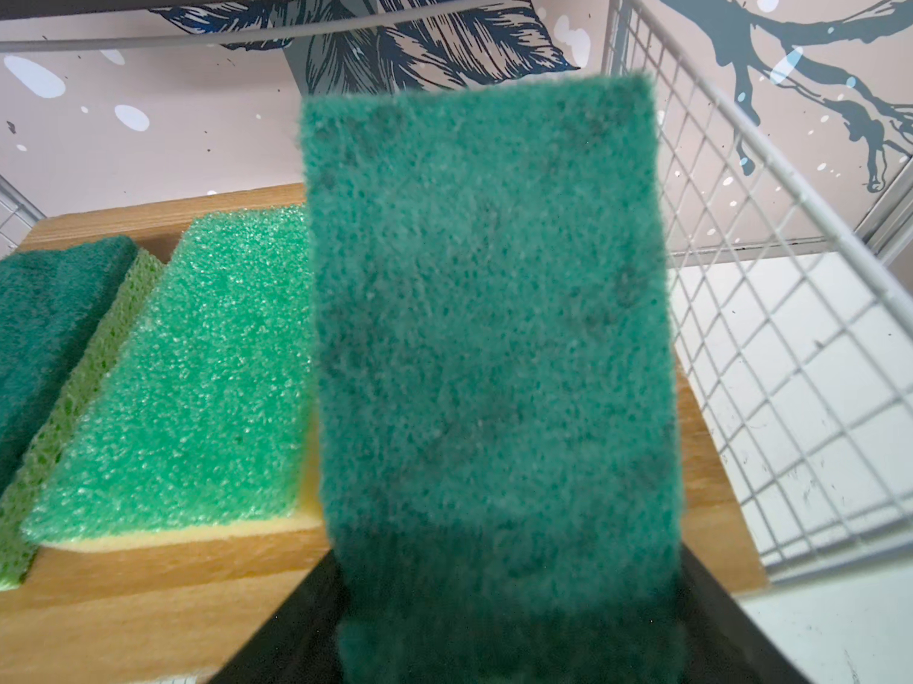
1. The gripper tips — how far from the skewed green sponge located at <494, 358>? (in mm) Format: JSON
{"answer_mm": 51}
